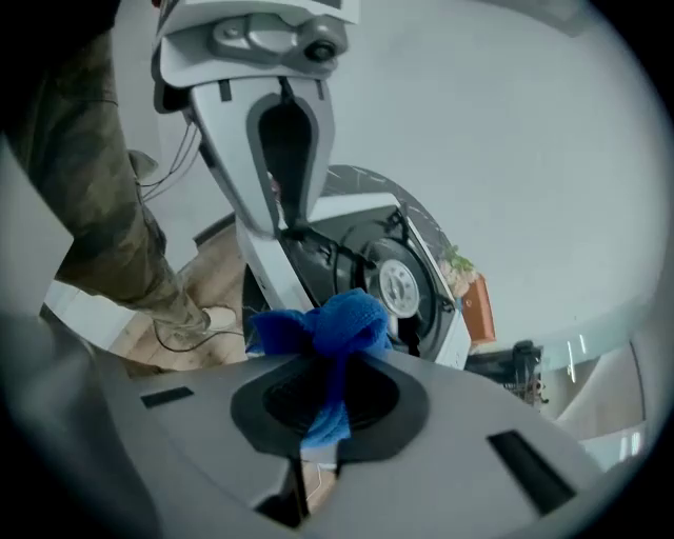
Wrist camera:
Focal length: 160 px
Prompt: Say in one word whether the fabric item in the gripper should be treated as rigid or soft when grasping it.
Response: Soft

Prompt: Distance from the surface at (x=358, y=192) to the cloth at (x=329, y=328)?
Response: 13.5 inches

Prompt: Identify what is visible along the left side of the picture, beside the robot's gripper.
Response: It is a person's leg in camouflage-patterned trousers.

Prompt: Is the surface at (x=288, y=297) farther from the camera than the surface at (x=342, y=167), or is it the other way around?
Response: the surface at (x=342, y=167)

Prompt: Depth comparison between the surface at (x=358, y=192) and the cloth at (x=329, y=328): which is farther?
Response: the surface at (x=358, y=192)

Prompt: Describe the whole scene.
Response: A wide-angle camera looks past grey gripper parts, with a bunched blue cloth at the lower centre. Beyond it is a white-edged appliance with a black top and a round metallic part, which looks like a stove. A person in camouflage trousers stands on the left on a wood-look floor, and a pale wall fills much of the right side.

